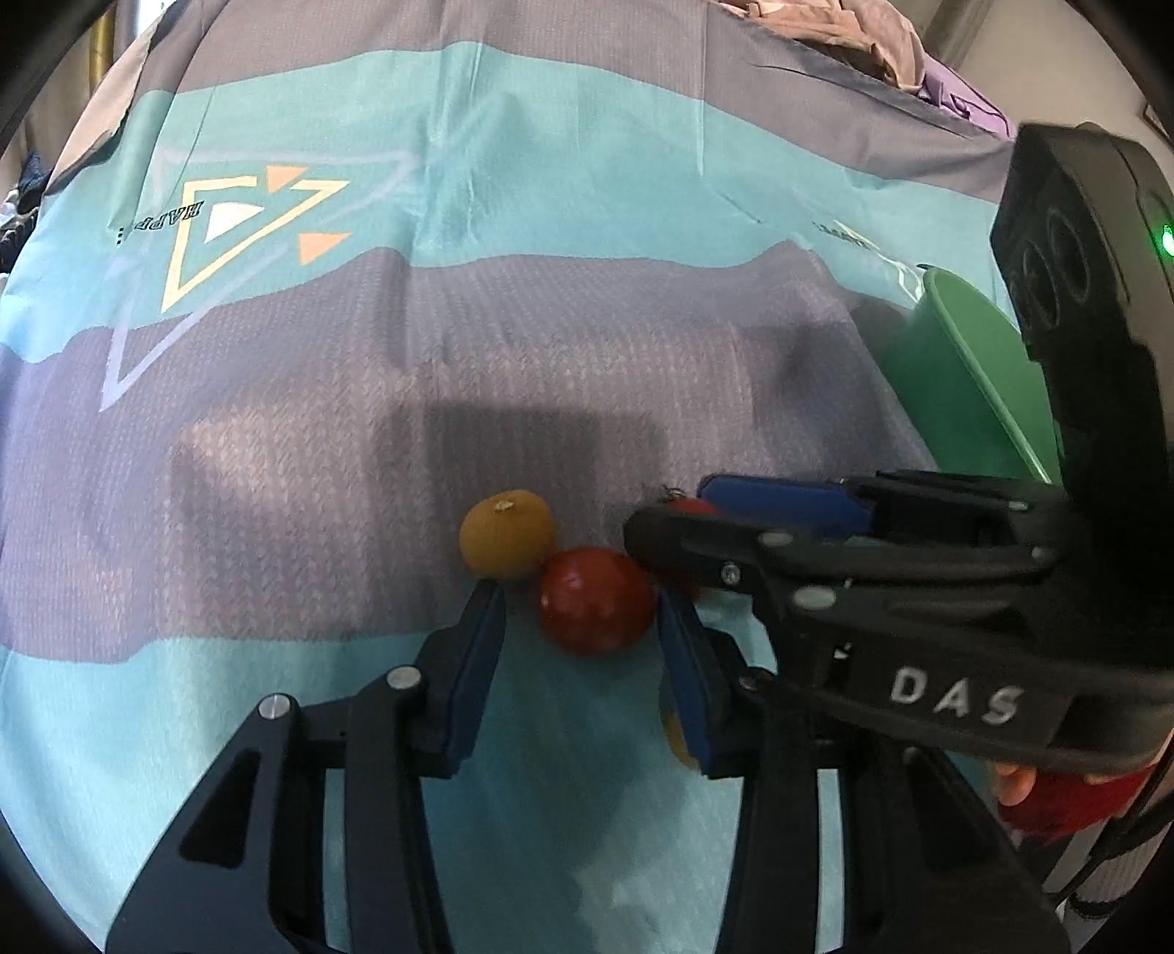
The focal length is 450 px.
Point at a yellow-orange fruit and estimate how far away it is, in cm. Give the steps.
Location: (507, 533)
Opposite edges: (462, 558), (552, 516)
Size in pixels = sqrt((552 - 462)^2 + (558 - 516)^2) = 99 px
True size ≈ 2.7 cm
Distance = focal length * true size / size in pixels = 450 * 2.7 / 99 = 12.3 cm
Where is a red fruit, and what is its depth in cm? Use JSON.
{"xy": [596, 601], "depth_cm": 10.5}
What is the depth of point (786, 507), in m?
0.132
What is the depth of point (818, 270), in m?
0.222
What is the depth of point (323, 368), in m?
0.116
